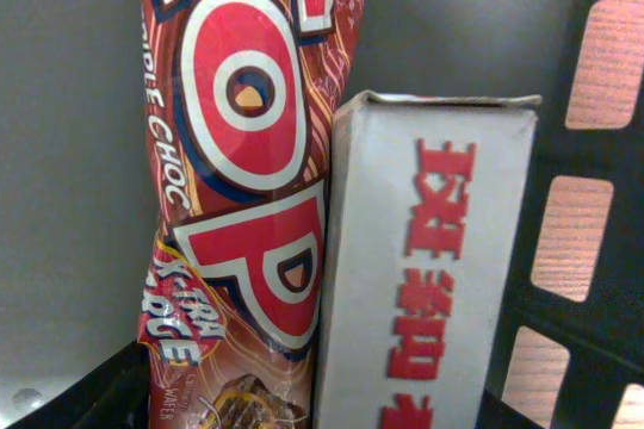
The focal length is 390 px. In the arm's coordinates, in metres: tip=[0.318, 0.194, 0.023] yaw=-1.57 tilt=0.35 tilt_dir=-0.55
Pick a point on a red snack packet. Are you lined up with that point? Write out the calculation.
Red snack packet: pixel (247, 57)
Where the gripper would land: (272, 351)
Error right in the picture ≈ -0.009 m
Error up in the picture ≈ 0.063 m
Picture right, in the arm's axes = (cos(yaw), sin(yaw)) = (cos(-1.57), sin(-1.57)) = (0.001, -1.000)
Picture up, in the arm's axes = (-sin(yaw), cos(yaw)) = (1.000, 0.001)
Move = error right · picture right + error up · picture up = -0.009 · (0.001, -1.000) + 0.063 · (1.000, 0.001) = (0.063, 0.009) m
Goal = tip + move = (0.318, 0.194) + (0.063, 0.009) = (0.381, 0.203) m
Length of the move = √(0.063² + 0.009²) = 0.064 m
Lined up (within 0.02 m)? 0.064 ≥ 0.02, so no
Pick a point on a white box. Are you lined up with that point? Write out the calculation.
White box: pixel (394, 129)
Where the gripper would land: (272, 351)
Error right in the picture ≈ 0.010 m
Error up in the picture ≈ 0.052 m
Picture right, in the arm's axes = (cos(yaw), sin(yaw)) = (cos(-1.57), sin(-1.57)) = (0.001, -1.000)
Picture up, in the arm's axes = (-sin(yaw), cos(yaw)) = (1.000, 0.001)
Move = error right · picture right + error up · picture up = 0.010 · (0.001, -1.000) + 0.052 · (1.000, 0.001) = (0.052, -0.010) m
Goal = tip + move = (0.318, 0.194) + (0.052, -0.010) = (0.370, 0.184) m
Length of the move = √(0.052² + (-0.010)²) = 0.053 m
Lined up (within 0.02 m)? 0.053 ≥ 0.02, so no
